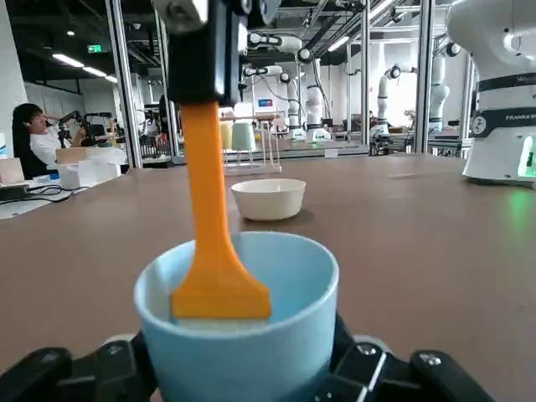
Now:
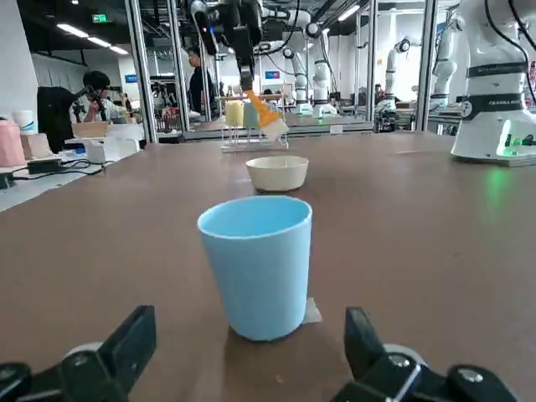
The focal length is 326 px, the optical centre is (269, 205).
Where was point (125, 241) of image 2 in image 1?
[61, 291]
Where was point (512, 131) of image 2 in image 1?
[534, 148]
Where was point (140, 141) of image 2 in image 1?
[122, 166]
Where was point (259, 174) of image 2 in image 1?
[247, 200]
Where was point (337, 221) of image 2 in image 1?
[346, 259]
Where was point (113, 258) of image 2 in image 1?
[33, 320]
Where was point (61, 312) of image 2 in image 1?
out of view
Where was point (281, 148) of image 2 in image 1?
[274, 172]
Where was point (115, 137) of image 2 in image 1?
[93, 162]
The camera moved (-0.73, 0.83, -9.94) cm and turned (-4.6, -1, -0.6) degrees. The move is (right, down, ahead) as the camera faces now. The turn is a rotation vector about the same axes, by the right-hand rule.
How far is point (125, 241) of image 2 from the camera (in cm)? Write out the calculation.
Match in image 1: (61, 291)
Lens distortion: small
Without the rotation = (61, 291) rotated by (4.6, 1, 0.6) degrees = (72, 261)
Parallax in x = 72 - 125 = -53 px
Pixels from centre = 72 - 269 = -197 px
Depth = (focal length · move right - pixels from centre · move ahead) / parallax = (326 · (-0.73) - (-197) · (-9.94)) / (-53) = (-237.98 - 1958.18) / (-53) = -2196.16 / (-53) = 41.4 cm
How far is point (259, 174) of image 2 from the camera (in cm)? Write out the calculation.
Match in image 1: (247, 200)
Lens distortion: small
Without the rotation = (247, 200) rotated by (4.6, 1, 0.6) degrees = (253, 174)
Parallax in x = 253 - 259 = -6 px, too small to triangulate
Depth ≈ 58.5 cm
